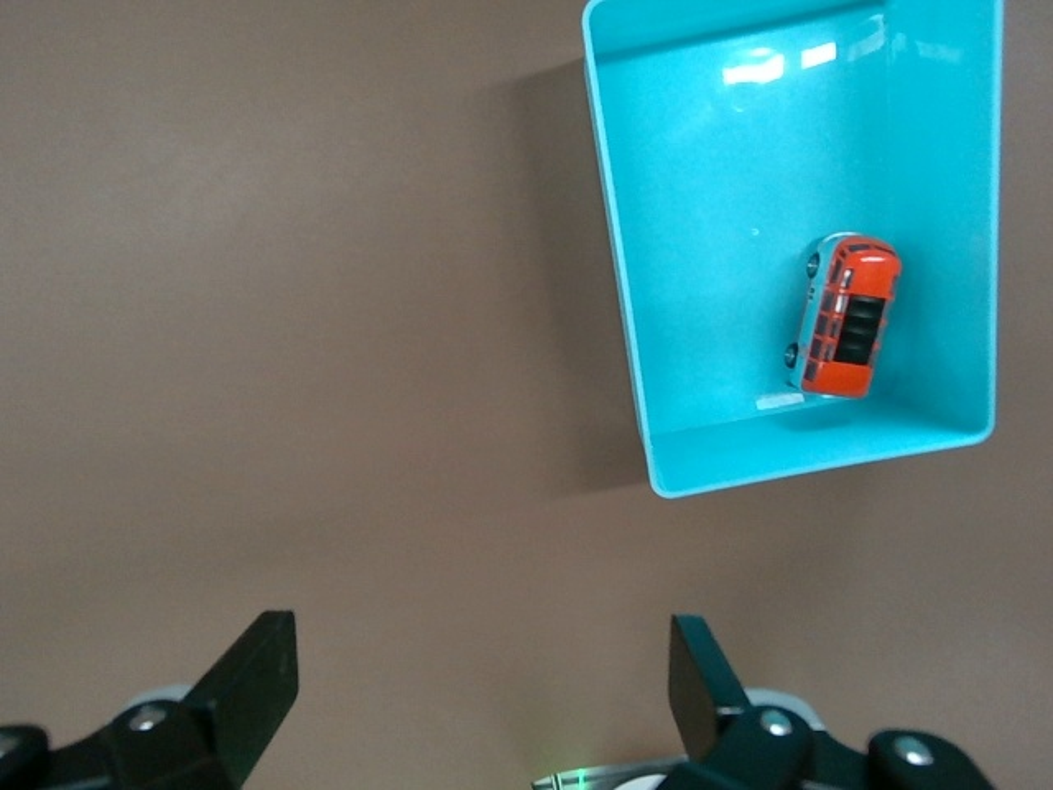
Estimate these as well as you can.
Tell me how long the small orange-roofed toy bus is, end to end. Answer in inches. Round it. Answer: 5 inches
